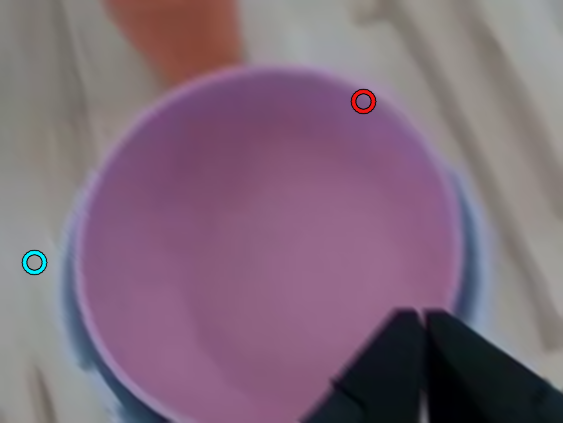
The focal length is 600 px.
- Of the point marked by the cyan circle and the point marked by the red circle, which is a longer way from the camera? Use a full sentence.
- Between the point marked by the red circle and the point marked by the cyan circle, the one that lies farther from the camera is the point marked by the cyan circle.
